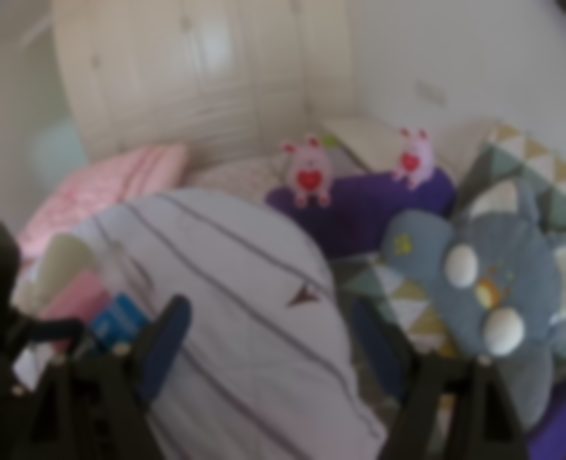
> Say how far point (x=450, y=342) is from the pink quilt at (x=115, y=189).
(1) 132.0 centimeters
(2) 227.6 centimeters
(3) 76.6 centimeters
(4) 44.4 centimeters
1
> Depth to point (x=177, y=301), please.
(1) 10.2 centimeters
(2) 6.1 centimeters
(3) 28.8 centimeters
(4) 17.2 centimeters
1
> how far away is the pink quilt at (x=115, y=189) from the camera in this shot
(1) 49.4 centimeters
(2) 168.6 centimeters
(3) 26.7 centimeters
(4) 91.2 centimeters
4
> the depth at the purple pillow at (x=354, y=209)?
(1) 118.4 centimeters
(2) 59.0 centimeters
2
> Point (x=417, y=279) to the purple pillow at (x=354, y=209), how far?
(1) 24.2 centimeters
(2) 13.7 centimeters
1
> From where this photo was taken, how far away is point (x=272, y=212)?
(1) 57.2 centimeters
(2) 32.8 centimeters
2
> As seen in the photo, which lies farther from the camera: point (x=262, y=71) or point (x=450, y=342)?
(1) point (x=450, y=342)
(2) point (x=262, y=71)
2
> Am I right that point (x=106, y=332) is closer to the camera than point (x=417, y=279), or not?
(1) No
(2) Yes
2
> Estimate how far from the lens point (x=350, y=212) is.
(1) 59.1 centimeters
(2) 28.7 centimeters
1
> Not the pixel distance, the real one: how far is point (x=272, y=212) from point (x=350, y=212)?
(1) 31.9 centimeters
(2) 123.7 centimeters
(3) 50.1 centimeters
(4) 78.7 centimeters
1
